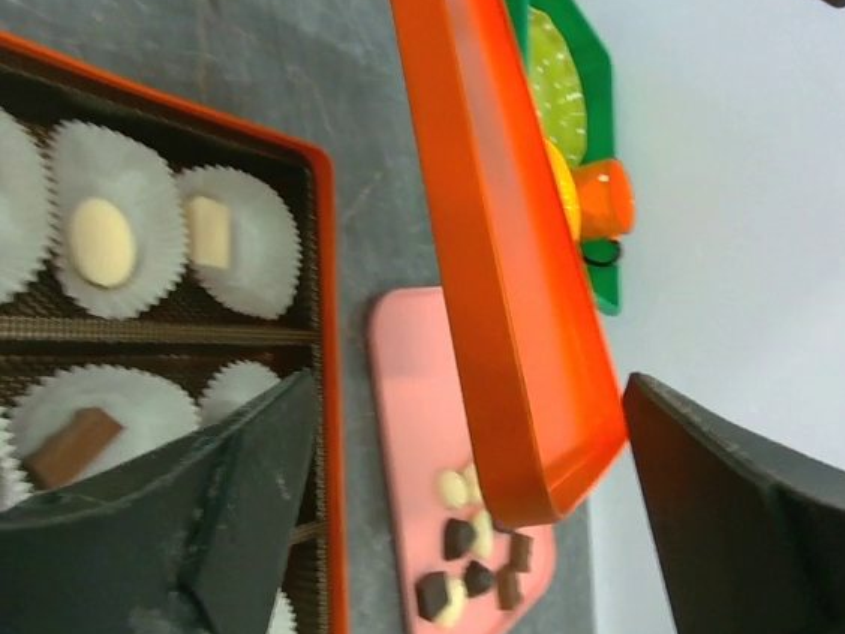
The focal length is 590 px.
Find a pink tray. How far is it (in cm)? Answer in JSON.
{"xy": [424, 430], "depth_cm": 47.0}
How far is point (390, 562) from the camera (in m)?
0.424
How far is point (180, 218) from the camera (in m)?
0.288
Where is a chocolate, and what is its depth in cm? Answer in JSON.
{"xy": [457, 532], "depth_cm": 47.0}
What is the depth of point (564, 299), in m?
0.315
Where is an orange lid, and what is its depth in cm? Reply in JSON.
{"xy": [511, 203], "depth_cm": 27.5}
